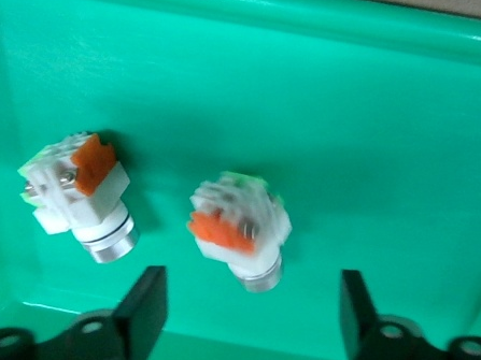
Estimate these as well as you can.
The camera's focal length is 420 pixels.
Is 200 millimetres more than the distance from the fingertips to the green tray near [394, 120]? (Y/N)
Y.
